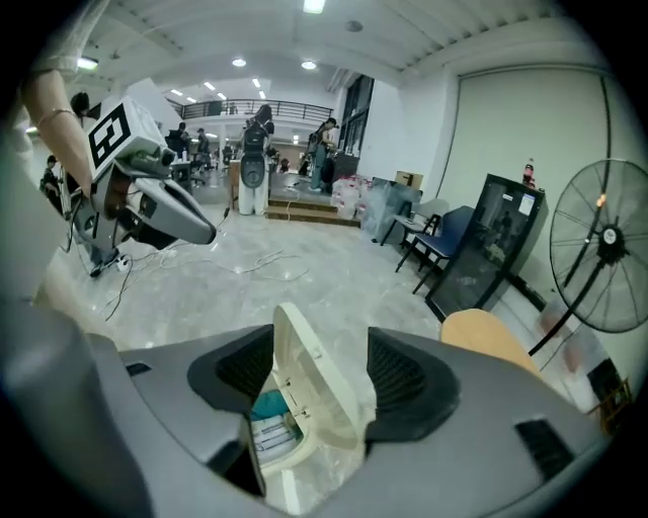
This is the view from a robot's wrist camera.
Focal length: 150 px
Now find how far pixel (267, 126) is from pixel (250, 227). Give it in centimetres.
about 139.2 centimetres
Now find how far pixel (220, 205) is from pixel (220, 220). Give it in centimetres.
about 74.6 centimetres
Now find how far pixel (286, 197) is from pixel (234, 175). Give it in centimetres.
about 87.4 centimetres
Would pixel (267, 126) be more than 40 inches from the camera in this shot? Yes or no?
yes
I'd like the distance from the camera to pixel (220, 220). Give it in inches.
about 72.6 inches
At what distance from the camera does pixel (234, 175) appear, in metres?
about 1.945 metres
